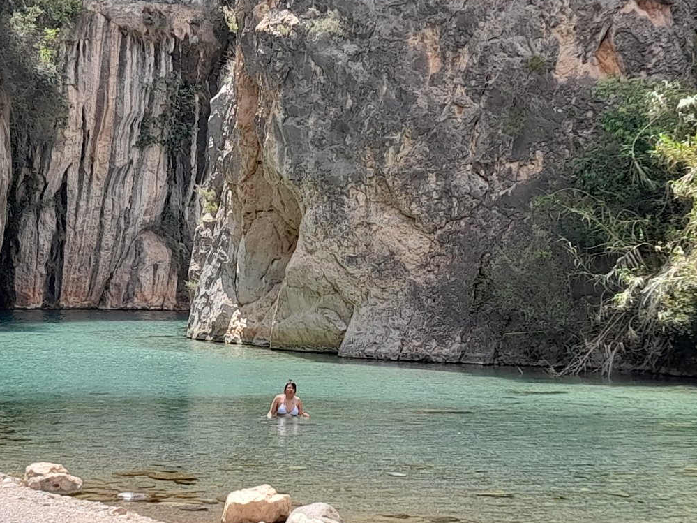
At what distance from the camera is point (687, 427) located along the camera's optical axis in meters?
12.0

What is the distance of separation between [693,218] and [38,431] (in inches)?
462

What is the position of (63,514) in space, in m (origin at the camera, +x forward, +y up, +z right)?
(6.10, -1.46, -1.65)

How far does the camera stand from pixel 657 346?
19.1m

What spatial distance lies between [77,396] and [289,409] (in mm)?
3698

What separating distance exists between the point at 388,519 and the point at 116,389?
889 cm

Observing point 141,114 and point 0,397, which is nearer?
point 0,397

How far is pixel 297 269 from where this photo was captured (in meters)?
23.5

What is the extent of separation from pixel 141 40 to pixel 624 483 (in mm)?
35271

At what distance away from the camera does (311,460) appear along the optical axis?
9841 mm

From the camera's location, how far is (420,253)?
72.5 ft

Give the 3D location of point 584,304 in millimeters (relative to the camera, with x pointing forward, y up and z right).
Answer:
(20242, -851, 4633)

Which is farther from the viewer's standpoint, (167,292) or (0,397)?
(167,292)

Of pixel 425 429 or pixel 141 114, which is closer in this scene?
pixel 425 429

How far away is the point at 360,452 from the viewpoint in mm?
10305

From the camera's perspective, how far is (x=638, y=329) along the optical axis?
747 inches

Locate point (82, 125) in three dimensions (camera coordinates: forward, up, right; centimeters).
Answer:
(4036, 523, -1020)

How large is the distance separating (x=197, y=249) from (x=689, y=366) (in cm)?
1587

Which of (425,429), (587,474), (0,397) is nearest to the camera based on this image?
(587,474)

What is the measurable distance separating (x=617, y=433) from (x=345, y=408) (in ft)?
12.2

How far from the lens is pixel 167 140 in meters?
42.1

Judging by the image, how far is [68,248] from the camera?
40.7 meters

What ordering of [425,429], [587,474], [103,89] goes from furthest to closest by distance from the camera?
1. [103,89]
2. [425,429]
3. [587,474]
